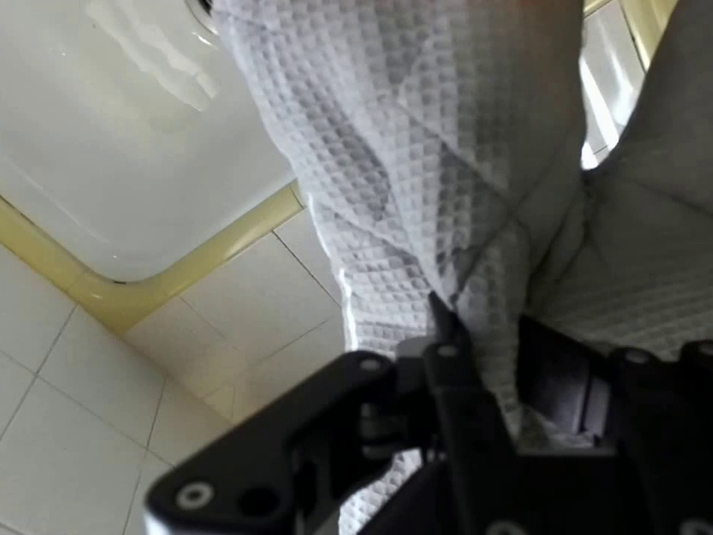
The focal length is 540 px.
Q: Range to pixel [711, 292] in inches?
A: 6.4
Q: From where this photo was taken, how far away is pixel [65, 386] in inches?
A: 17.2
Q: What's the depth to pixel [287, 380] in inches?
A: 22.5
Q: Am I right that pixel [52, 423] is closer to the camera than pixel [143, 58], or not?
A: Yes
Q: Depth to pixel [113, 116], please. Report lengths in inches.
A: 23.0
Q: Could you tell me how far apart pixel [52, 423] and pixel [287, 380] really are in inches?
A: 8.8
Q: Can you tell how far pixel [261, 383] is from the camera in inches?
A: 22.4
